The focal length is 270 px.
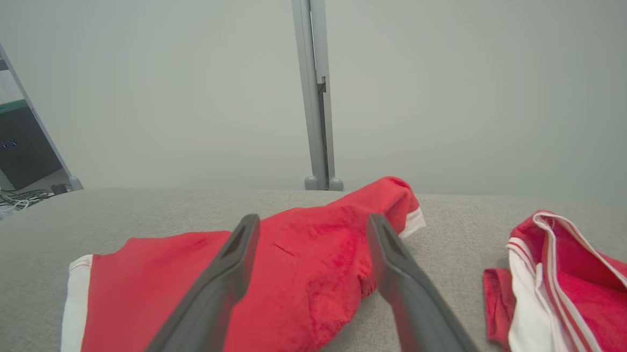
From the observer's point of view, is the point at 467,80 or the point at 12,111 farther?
the point at 12,111

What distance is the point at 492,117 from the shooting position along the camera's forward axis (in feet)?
1.933

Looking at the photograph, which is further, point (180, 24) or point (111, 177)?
point (111, 177)

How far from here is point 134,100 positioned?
2.639 ft

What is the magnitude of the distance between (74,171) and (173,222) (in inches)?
39.13

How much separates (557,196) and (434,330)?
2.570ft

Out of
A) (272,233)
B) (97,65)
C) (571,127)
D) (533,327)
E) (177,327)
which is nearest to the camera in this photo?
(177,327)

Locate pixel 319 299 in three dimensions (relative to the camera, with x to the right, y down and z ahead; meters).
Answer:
(0.004, 0.084, 0.174)

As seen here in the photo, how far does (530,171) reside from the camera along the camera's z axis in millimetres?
614

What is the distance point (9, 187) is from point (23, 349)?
1.995 m

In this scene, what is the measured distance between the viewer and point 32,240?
0.366 metres

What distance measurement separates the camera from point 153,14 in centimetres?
68.1

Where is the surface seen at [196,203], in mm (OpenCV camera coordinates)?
(-192, 45, 423)

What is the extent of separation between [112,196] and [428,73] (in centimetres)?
69.7

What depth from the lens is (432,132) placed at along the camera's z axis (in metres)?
0.636

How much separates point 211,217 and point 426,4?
1.851 feet

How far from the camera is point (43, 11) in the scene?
0.739 m

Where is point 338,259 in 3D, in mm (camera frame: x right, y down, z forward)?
(18, 63, 194)

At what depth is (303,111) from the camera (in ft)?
2.311

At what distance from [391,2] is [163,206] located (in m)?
0.581

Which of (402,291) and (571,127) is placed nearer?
(402,291)

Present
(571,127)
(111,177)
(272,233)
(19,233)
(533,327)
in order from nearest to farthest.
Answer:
1. (533,327)
2. (272,233)
3. (19,233)
4. (571,127)
5. (111,177)

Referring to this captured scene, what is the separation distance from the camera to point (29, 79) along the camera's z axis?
0.859 m
